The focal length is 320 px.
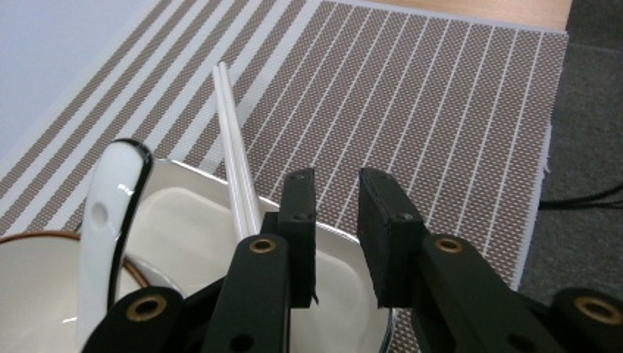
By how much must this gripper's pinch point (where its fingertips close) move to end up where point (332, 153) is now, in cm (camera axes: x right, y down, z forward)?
(0.3, -1.9, 5.9)

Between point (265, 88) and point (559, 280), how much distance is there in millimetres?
839

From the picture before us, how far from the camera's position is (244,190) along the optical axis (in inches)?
5.83

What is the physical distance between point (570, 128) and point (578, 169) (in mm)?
128

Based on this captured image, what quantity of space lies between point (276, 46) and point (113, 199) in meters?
0.166

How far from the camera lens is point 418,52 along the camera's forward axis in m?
0.192

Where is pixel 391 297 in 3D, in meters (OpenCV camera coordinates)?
(0.020, 0.030, 0.078)

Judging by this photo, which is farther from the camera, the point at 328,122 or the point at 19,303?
the point at 328,122

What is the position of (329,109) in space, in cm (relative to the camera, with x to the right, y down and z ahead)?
(1.1, -3.8, 18.5)

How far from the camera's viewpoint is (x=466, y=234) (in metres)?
0.142

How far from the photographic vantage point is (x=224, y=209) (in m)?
0.164

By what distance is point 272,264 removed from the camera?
6.4cm

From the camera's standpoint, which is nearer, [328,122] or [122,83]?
[328,122]

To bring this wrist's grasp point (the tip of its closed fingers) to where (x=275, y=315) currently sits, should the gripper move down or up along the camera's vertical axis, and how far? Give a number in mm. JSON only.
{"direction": "down", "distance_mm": 16}

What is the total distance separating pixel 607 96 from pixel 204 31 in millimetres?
1133

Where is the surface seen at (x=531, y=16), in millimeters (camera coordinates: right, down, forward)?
(149, -107, 214)

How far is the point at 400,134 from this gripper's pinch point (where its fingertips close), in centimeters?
7.5

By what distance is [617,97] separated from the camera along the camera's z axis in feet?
2.915

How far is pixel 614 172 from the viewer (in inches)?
31.58

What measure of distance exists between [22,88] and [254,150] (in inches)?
8.17

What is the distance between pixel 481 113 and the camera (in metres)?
0.167

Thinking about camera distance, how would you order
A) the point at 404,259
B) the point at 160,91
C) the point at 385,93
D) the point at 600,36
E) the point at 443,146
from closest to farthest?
the point at 404,259
the point at 443,146
the point at 385,93
the point at 160,91
the point at 600,36

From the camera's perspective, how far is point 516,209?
143 mm

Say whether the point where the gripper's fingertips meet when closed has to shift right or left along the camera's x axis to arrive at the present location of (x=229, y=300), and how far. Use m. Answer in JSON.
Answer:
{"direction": "left", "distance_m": 0.023}

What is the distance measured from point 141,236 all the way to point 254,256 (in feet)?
0.417

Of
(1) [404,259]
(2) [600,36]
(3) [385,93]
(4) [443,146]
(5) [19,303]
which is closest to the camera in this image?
(1) [404,259]

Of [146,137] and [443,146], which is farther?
[146,137]
